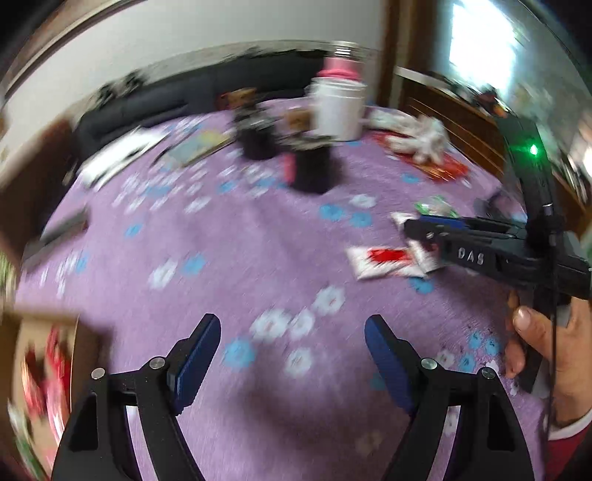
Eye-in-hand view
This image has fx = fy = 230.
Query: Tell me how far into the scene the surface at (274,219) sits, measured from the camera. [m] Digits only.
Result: 0.228
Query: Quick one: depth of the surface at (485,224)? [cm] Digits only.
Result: 15.4
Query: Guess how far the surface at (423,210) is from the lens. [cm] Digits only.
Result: 23.3
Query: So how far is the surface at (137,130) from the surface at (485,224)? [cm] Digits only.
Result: 71.1
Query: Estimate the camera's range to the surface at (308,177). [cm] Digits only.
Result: 23.6
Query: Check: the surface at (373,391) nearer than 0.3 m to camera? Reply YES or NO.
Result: YES
